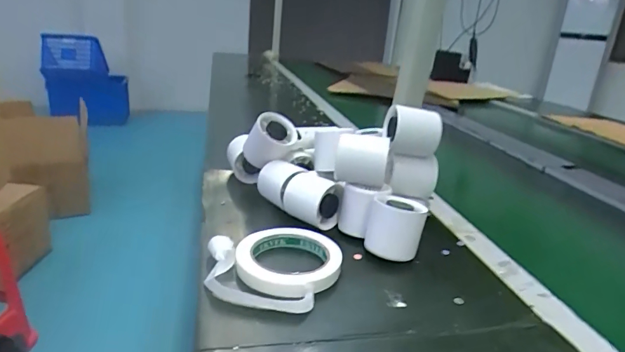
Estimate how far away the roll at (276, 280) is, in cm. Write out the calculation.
Endpoints: (207, 247), (341, 263)
Physical size ≈ 13.6 cm
Size in the image = √((341 − 207)² + (263 − 247)²) = 135 px
Focal length ≈ 430 px
Depth = focal length × physical size ÷ size in the image = 430 × 13.6 ÷ 135 = 43.3 cm
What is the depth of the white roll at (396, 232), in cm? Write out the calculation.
Endpoints: (403, 197), (387, 260)
Physical size ≈ 7.2 cm
Size in the image = √((403 − 387)² + (260 − 197)²) = 65 px
Depth = focal length × physical size ÷ size in the image = 430 × 7.2 ÷ 65 = 47.6 cm
